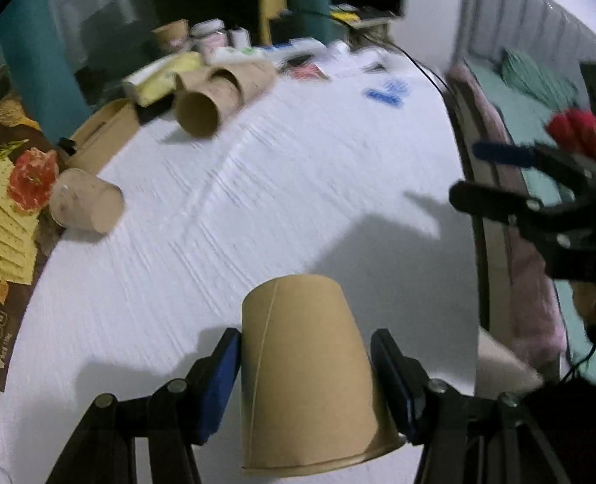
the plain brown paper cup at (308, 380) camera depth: 7.9 centimeters
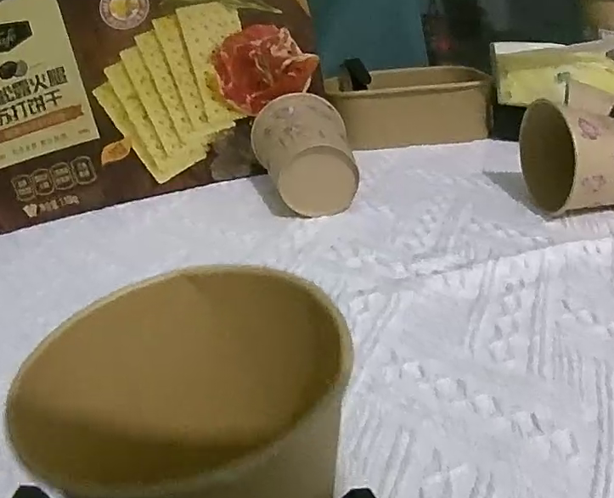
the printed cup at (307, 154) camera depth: 34.2 centimeters
